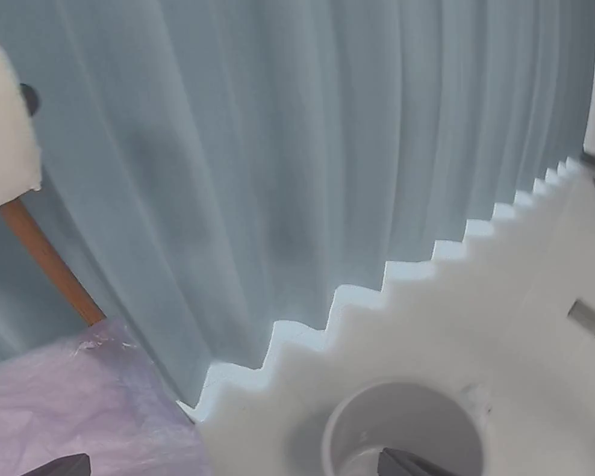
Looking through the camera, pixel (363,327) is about 86 cm away.
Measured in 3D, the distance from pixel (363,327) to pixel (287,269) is 30 cm.
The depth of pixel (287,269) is 74 cm.
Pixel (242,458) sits 54 cm from the camera.
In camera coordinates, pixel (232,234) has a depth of 55 cm.
